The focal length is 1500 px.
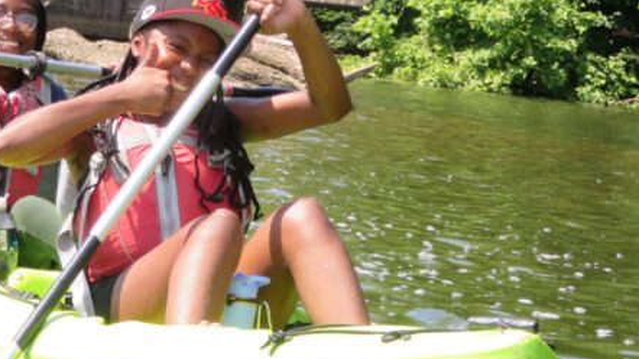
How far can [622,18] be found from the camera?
23.2 m

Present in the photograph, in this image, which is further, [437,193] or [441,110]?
[441,110]

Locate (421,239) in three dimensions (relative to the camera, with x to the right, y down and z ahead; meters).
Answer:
(0.55, 0.33, 8.32)

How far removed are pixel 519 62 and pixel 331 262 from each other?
59.1 feet

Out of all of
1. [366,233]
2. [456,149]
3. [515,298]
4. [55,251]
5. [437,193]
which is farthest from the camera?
[456,149]

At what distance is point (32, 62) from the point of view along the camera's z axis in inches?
218

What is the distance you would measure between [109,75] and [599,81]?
1757cm

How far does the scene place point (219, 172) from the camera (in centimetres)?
456

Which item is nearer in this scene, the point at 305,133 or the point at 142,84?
the point at 142,84

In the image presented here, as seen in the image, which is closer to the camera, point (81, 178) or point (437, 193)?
point (81, 178)

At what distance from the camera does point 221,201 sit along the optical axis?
4.53 m

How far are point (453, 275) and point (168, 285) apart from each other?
125 inches

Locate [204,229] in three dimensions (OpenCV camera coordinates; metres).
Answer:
(-0.32, 0.14, 4.19)

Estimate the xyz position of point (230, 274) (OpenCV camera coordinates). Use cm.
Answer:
(-25, 27, 423)

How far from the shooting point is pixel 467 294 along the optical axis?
6896 millimetres

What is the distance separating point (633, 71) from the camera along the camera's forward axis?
73.9ft

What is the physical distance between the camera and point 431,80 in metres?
22.4

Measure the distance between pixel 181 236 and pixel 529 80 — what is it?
18.4 m

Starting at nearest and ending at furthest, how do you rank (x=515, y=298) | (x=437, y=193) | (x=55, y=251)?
(x=55, y=251) → (x=515, y=298) → (x=437, y=193)

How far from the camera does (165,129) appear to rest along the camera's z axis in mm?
4418

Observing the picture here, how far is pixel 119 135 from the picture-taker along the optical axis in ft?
14.9

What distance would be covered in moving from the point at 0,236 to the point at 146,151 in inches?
42.2

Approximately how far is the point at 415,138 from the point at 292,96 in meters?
9.37
